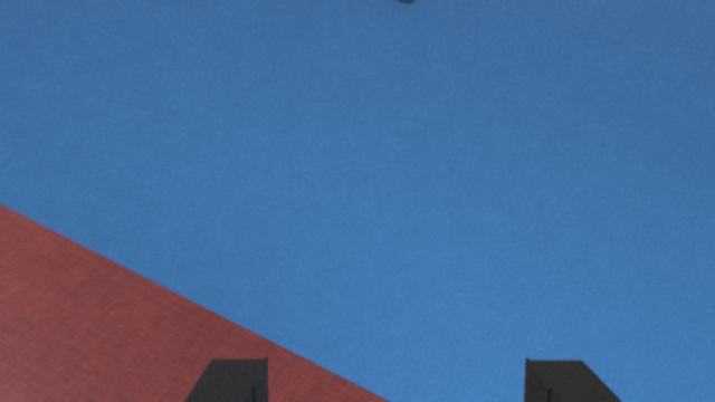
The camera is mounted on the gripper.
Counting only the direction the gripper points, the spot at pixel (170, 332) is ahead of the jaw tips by 23.8 cm.
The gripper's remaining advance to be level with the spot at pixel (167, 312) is 25.3 cm.
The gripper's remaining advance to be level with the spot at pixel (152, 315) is 25.0 cm.
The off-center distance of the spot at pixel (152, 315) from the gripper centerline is 15.4 cm to the left.
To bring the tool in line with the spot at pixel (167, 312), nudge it left.
